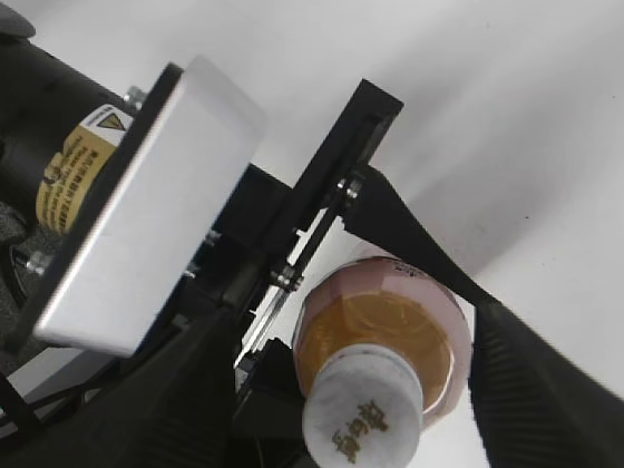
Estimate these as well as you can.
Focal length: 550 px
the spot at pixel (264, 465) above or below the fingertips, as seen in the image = below
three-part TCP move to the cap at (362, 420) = right by 2 mm, then down by 23 mm, then forward by 3 mm
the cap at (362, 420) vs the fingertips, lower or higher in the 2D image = lower
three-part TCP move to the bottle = right by 2 mm, then down by 16 mm, then forward by 6 mm
